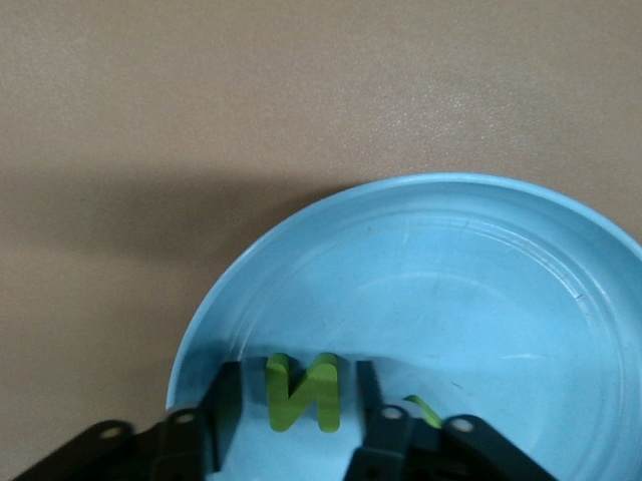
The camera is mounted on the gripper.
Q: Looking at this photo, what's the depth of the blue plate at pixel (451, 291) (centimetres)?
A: About 15.4 centimetres
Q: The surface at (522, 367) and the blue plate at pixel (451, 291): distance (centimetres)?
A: About 4.6 centimetres
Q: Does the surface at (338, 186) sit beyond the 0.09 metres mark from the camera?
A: Yep
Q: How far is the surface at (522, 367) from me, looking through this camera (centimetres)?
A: About 16.0 centimetres
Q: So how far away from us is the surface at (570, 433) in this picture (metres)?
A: About 0.162 metres
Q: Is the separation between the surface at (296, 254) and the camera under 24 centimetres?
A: Yep
